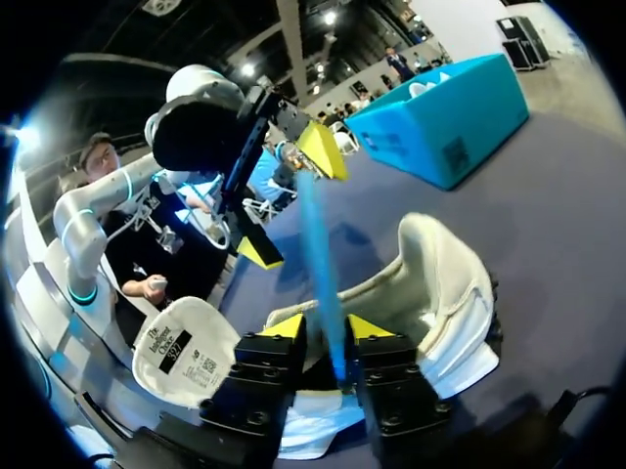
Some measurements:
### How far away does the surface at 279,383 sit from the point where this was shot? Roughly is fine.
6 cm

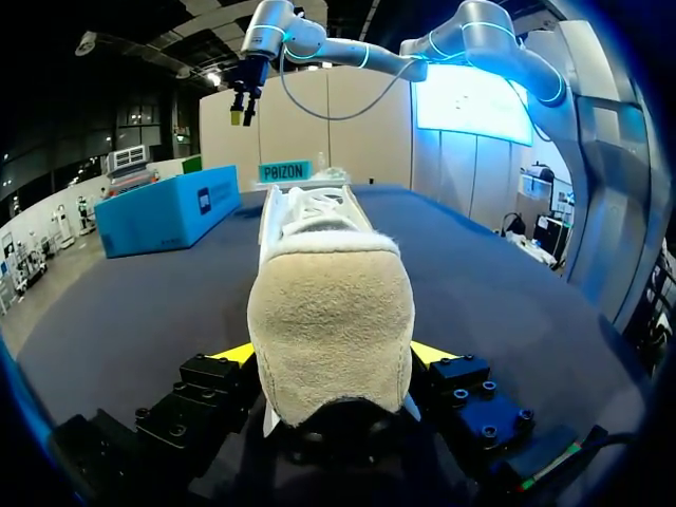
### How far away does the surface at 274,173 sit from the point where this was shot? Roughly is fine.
166 cm

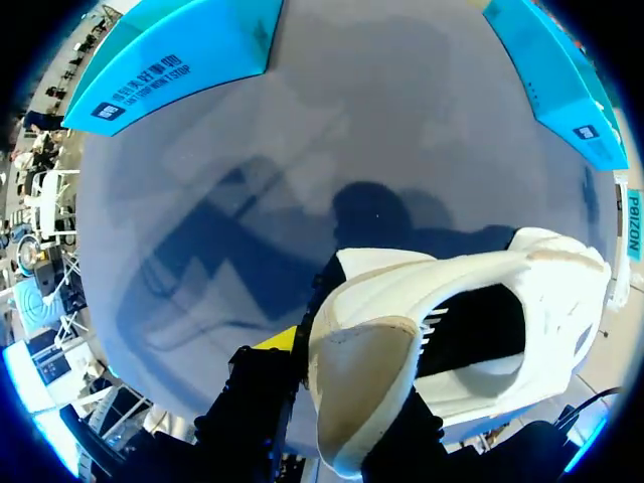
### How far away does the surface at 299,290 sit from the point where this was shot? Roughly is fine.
22 cm

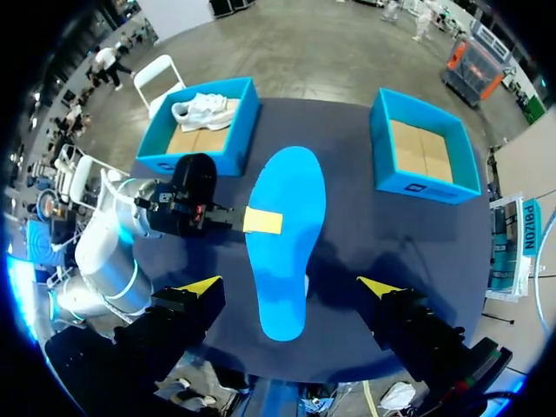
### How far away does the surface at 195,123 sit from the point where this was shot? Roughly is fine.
54 cm

